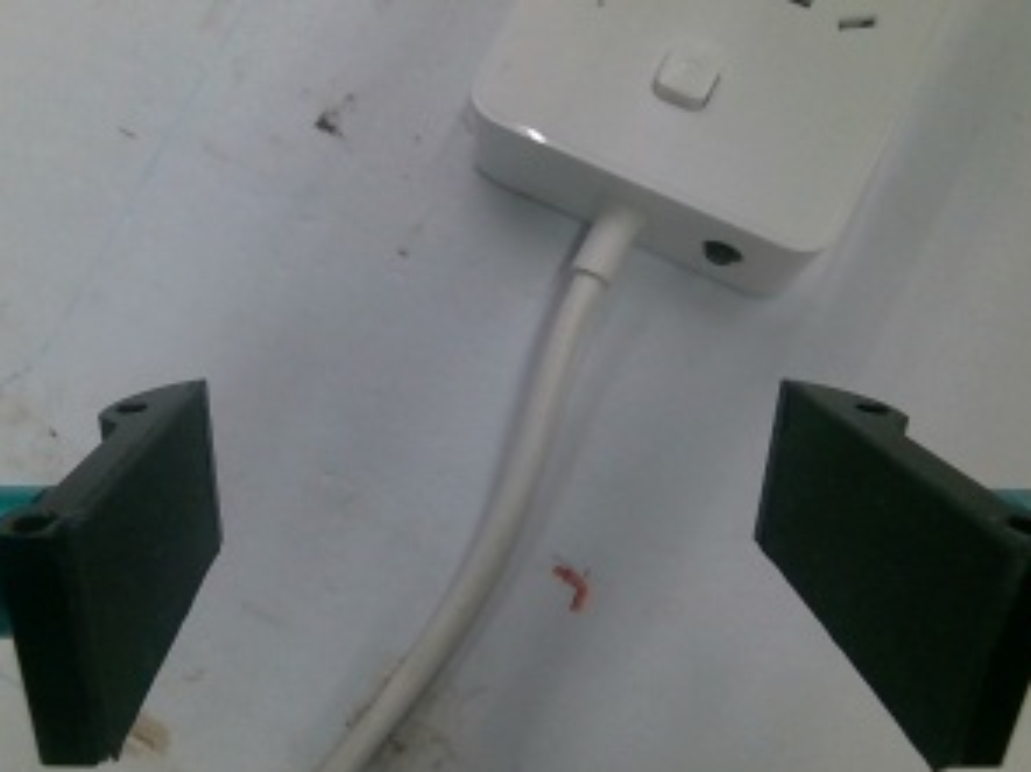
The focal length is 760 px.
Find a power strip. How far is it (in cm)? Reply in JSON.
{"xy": [704, 113], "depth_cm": 16.4}
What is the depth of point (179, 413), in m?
0.098
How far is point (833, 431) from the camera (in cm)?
9.4
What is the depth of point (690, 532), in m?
0.178
